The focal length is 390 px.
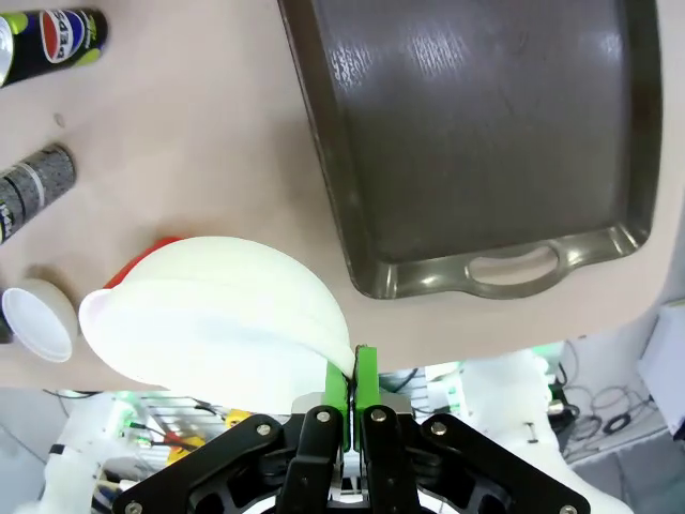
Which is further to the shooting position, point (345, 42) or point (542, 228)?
point (542, 228)

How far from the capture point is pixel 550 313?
0.374 metres

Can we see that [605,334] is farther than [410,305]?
Yes

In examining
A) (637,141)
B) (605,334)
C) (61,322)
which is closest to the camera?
(637,141)

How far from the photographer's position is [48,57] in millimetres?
173

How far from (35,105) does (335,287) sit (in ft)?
1.127

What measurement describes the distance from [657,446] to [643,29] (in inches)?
135.25

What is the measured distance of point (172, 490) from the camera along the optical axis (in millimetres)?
73

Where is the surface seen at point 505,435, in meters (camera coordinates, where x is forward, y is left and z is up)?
(0.465, -0.215, -0.232)

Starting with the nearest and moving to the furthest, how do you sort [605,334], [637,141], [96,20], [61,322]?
1. [96,20]
2. [637,141]
3. [61,322]
4. [605,334]

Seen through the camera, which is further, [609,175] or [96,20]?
[609,175]

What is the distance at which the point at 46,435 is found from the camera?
241.5 centimetres

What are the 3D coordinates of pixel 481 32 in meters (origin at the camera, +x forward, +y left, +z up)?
(0.232, -0.095, 0.166)

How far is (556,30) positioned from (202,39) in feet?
0.866

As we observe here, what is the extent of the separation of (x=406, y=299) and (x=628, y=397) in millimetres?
2387

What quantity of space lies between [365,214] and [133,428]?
721 millimetres

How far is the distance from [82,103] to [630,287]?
0.576 metres

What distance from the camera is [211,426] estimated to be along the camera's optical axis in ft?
2.450

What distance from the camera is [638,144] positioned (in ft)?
0.859

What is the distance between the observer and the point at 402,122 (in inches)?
10.76

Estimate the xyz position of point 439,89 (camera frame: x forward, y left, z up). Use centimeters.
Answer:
(25.8, -6.6, 12.7)

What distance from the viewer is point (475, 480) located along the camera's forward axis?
83 millimetres

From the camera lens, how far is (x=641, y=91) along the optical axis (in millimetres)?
235
